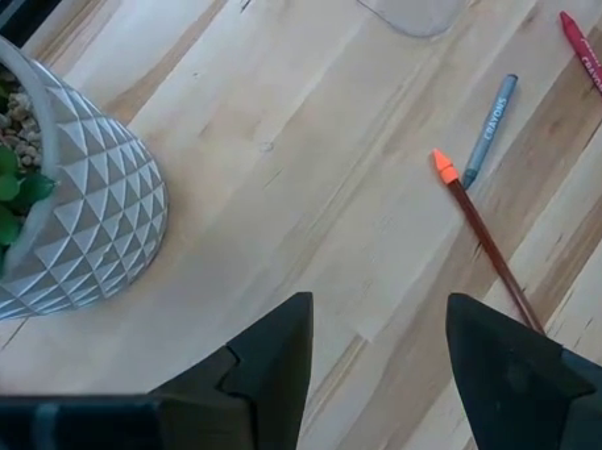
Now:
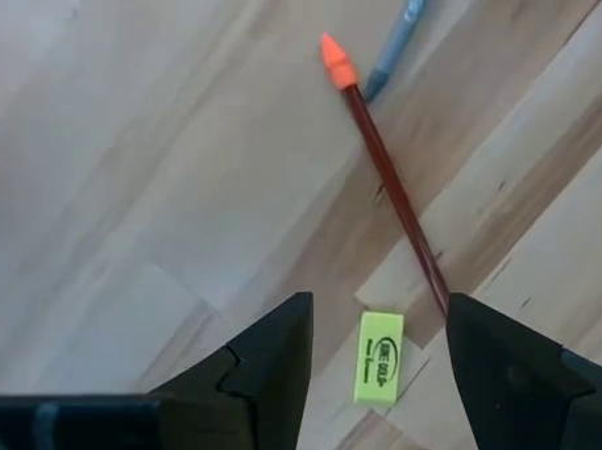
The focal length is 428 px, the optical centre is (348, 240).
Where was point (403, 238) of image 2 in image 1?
[497, 279]
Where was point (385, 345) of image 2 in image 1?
hidden
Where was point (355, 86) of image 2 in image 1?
[456, 180]
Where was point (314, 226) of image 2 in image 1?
[434, 275]
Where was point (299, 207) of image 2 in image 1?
[423, 262]
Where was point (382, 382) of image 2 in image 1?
hidden
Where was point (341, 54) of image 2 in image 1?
[447, 161]
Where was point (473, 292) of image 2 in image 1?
[551, 315]
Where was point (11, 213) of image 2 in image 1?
[220, 278]
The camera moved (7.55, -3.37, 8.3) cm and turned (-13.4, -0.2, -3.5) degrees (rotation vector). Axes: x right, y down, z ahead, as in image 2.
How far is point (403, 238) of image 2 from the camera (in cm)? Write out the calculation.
In image 1: (497, 279)
Lens distortion: small
With the camera's turn undone = (497, 279) rotated by (13.4, 0.2, 3.5) degrees = (500, 188)
Shift in x = 500 − 403 = 97 px
Pixels from centre = 500 − 348 = 152 px
Depth = (focal length × move right − pixels from centre × move ahead) / shift = (428 × 7.55 − 152 × 8.3) / 97 = (3231.4 − 1261.6) / 97 = 1969.8 / 97 = 20.3 cm
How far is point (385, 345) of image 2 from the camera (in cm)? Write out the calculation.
In image 1: hidden, so can't triangulate
Depth by eye ≈ 20.7 cm
